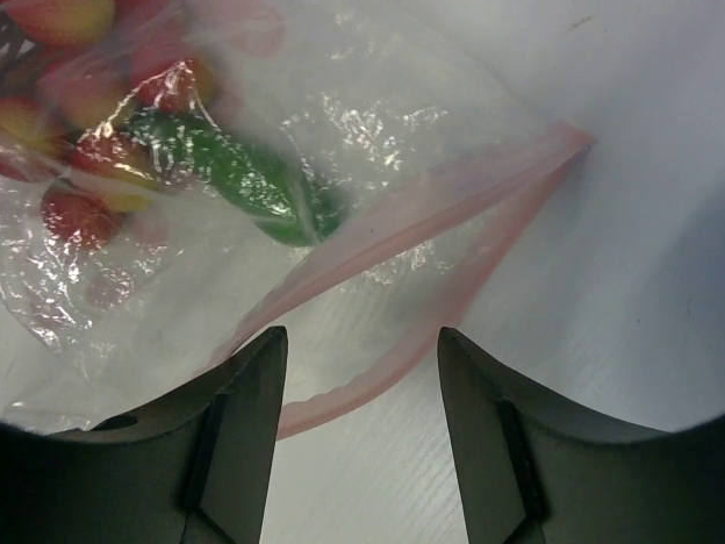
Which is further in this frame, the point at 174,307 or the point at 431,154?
the point at 174,307

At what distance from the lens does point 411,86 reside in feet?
0.672

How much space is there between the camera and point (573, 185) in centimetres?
18.4

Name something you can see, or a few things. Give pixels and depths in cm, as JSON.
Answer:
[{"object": "green cucumber", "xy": [239, 176], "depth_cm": 21.4}]

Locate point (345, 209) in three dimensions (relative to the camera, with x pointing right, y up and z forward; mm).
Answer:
(-8, 29, 214)

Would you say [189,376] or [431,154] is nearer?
[431,154]

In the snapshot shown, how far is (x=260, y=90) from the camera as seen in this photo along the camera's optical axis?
8.96 inches

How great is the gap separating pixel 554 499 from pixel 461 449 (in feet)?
0.200

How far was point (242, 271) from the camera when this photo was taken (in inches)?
9.01

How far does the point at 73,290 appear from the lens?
10.36 inches

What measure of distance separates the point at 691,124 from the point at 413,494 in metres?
0.190

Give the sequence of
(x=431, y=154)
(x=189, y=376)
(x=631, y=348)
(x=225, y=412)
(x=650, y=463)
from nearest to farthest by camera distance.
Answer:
1. (x=650, y=463)
2. (x=225, y=412)
3. (x=631, y=348)
4. (x=431, y=154)
5. (x=189, y=376)

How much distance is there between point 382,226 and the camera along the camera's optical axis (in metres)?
0.208

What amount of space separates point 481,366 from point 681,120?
140mm

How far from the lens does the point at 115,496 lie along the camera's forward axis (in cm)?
5.4

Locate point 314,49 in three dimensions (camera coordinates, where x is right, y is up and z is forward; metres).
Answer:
(-0.023, 0.107, 0.219)

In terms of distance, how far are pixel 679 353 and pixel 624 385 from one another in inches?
0.91

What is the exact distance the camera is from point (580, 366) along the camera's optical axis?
7.19 inches
